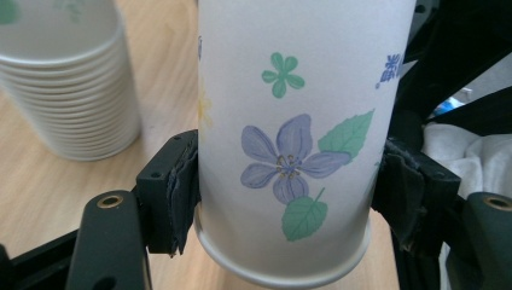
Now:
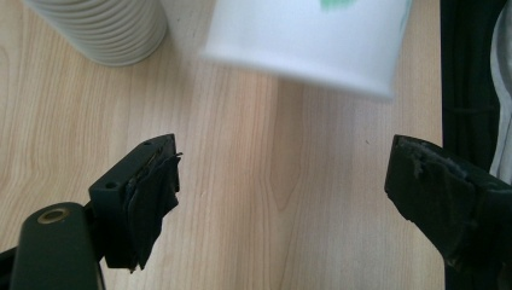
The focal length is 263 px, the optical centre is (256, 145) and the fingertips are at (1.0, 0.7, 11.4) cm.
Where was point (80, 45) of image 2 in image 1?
[47, 137]
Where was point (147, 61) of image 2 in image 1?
[112, 159]
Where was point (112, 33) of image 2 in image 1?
[84, 130]
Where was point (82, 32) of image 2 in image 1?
[54, 125]
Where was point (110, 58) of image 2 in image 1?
[73, 152]
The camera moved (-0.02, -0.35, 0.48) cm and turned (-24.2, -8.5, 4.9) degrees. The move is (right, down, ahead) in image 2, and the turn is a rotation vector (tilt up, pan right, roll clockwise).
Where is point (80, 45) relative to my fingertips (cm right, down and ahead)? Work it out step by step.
Same point in image 1: (47, 137)
Lens distortion: small
With the camera's turn undone = (47, 137) rotated by (24.2, 8.5, -4.9) degrees = (85, 41)
Parallax in x = 85 - 80 = 5 px, too small to triangulate
Depth by eye ≈ 17.3 cm
Right of the camera = (x - centre x) * depth / focal length = (80 - 256) * 17.3 / 263 = -11.6 cm
Down from the camera = (y - centre y) * depth / focal length = (45 - 145) * 17.3 / 263 = -6.6 cm
From the fingertips = (right, down, depth) - fingertips = (-11.6, -6.6, 17.3) - (1.0, 0.7, 11.4) = (-12.6, -7.3, 5.9) cm
Between the fingers? no
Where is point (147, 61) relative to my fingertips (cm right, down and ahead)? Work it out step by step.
Same point in image 1: (112, 159)
Lens distortion: small
With the camera's turn undone = (112, 159) rotated by (24.2, 8.5, -4.9) degrees = (150, 57)
Parallax in y = 57 - 61 = -4 px, too small to triangulate
Depth by eye ≈ 20.1 cm
Right of the camera = (x - centre x) * depth / focal length = (147 - 256) * 20.1 / 263 = -8.3 cm
Down from the camera = (y - centre y) * depth / focal length = (61 - 145) * 20.1 / 263 = -6.4 cm
From the fingertips = (right, down, depth) - fingertips = (-8.3, -6.4, 20.1) - (1.0, 0.7, 11.4) = (-9.3, -7.1, 8.7) cm
Between the fingers? no
